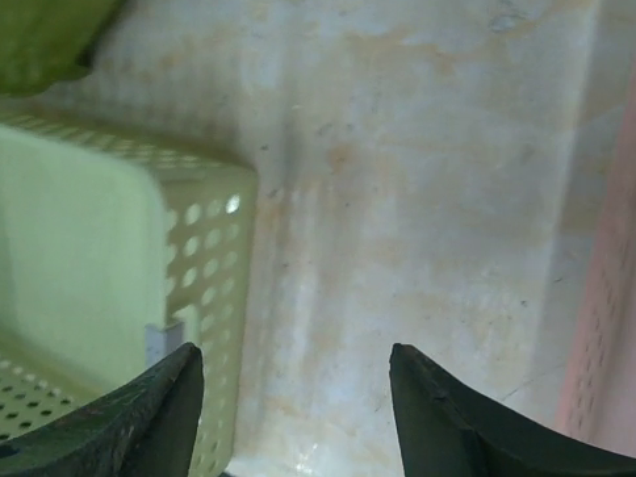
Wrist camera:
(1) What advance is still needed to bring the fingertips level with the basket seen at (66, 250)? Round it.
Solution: About 17 cm.
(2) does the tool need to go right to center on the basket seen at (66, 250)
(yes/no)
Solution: No
